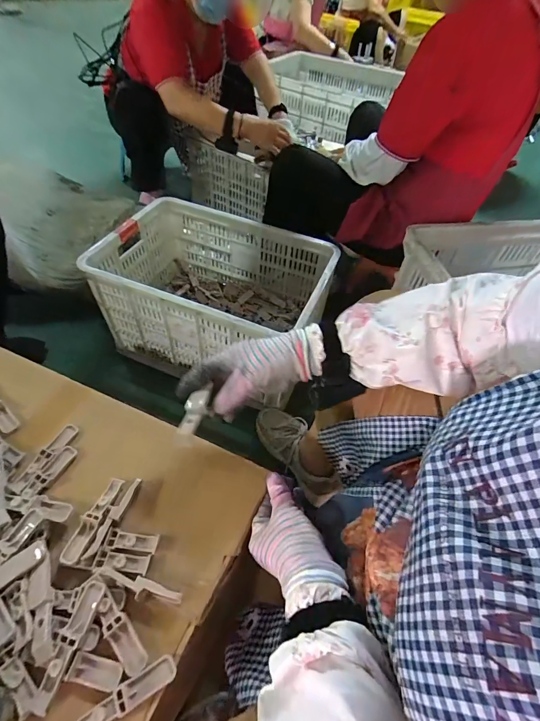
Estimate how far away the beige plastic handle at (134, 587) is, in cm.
37.1
